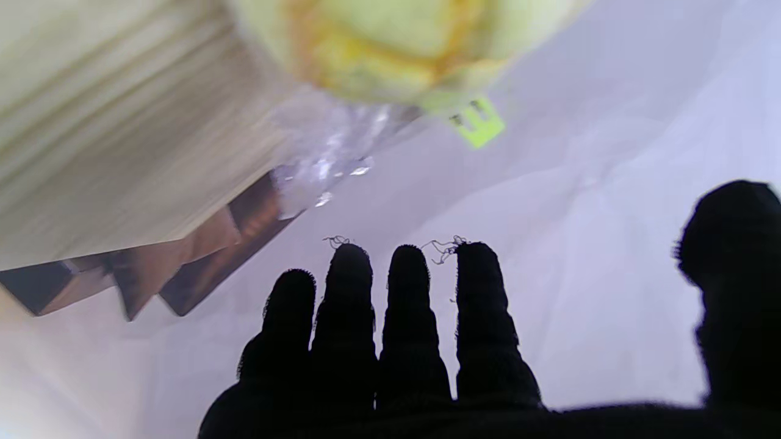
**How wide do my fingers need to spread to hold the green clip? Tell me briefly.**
Around 4.5 cm, I'd say.

